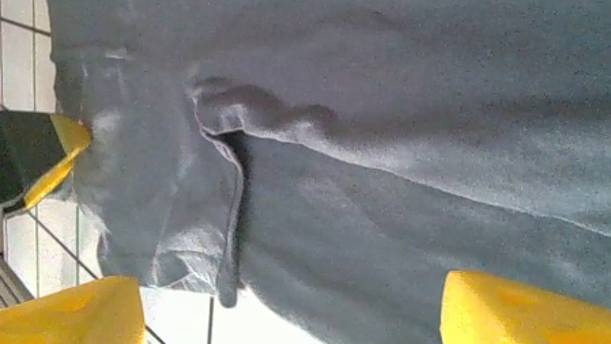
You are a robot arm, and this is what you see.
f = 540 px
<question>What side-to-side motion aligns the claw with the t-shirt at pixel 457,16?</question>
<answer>Right by 6.5 centimeters</answer>
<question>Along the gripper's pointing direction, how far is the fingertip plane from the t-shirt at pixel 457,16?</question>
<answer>Around 12.9 centimeters</answer>
